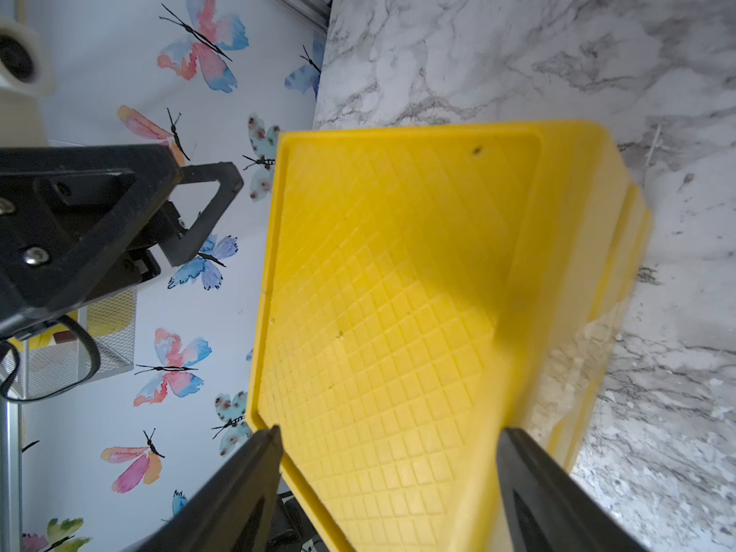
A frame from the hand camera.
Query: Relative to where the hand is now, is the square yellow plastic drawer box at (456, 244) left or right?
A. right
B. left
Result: A
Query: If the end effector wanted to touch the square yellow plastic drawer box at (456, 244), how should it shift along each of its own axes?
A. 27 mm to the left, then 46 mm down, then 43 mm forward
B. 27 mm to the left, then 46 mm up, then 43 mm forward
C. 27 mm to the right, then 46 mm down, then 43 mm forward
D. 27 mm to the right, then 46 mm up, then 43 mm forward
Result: D
